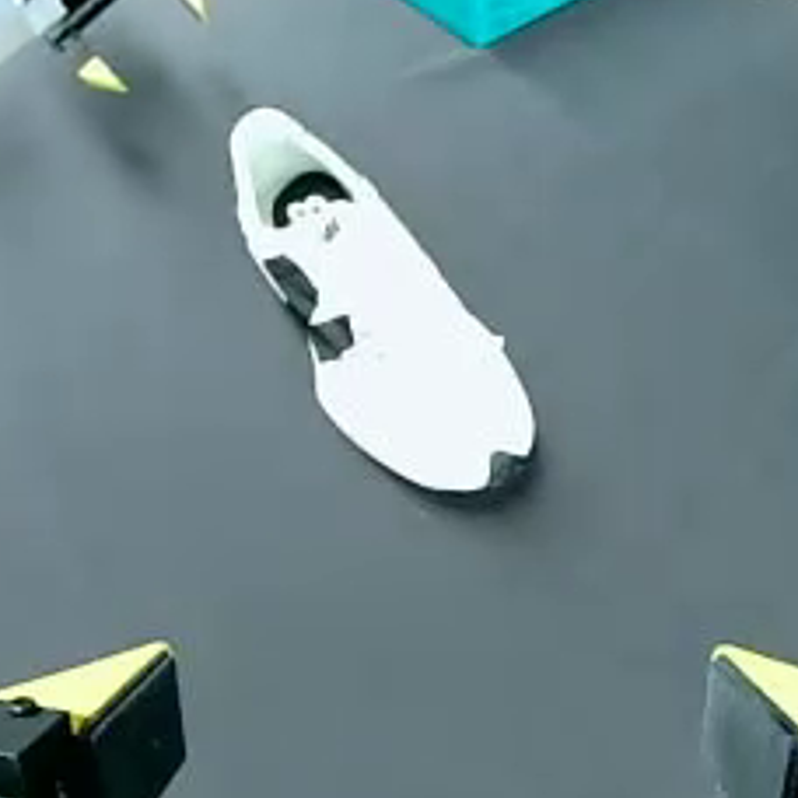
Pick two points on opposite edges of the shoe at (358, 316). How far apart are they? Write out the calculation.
True size: about 9.4 cm
Edges: (313, 354), (429, 258)
Apparent size = sqrt((429 - 313)^2 + (354 - 258)^2) = 151 px
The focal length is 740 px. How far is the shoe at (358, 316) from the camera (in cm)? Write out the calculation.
Depth = focal length * true size / apparent size = 740 * 9.4 / 151 = 46.1 cm
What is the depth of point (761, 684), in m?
0.09
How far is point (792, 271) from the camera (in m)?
0.49
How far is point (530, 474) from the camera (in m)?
0.46
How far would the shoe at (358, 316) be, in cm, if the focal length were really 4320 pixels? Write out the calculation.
Depth = focal length * true size / apparent size = 4320 * 9.4 / 151 = 268.9 cm
